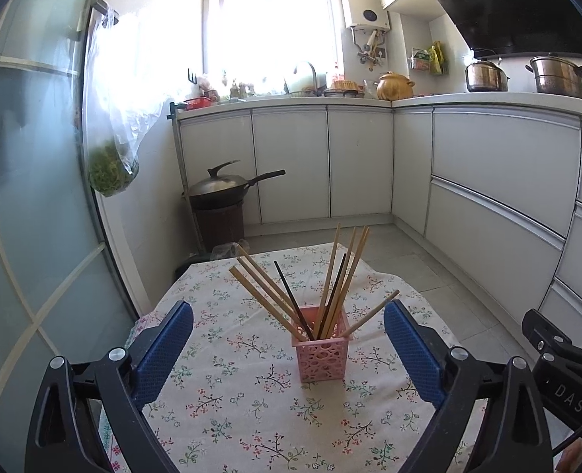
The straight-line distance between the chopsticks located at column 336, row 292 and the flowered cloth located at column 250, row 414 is 22 cm.
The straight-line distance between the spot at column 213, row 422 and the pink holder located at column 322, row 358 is 18 cm.
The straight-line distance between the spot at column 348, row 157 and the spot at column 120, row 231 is 118 cm.
